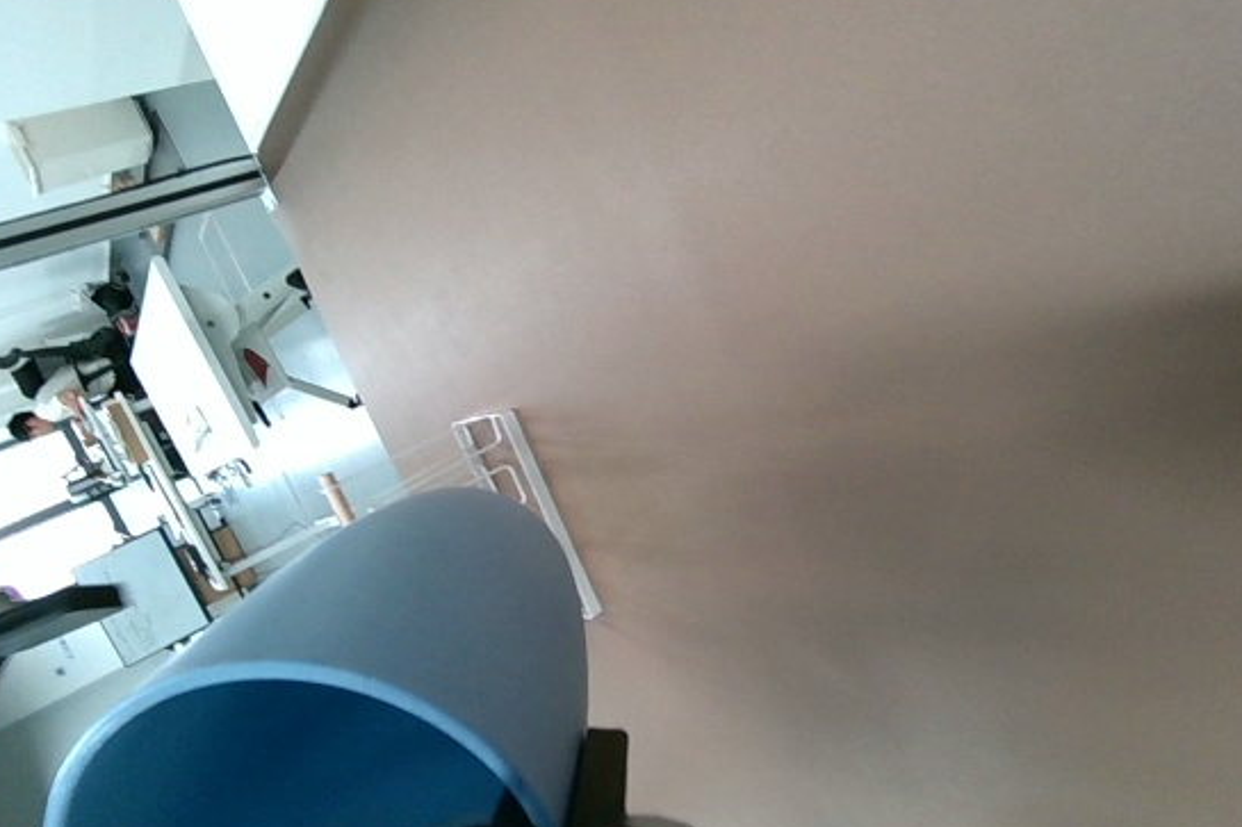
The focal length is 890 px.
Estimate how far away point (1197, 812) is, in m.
0.444
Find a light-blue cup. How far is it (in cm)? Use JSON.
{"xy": [395, 684], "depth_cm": 11.4}
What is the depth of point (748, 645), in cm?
71.6
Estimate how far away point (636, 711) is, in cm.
96.8
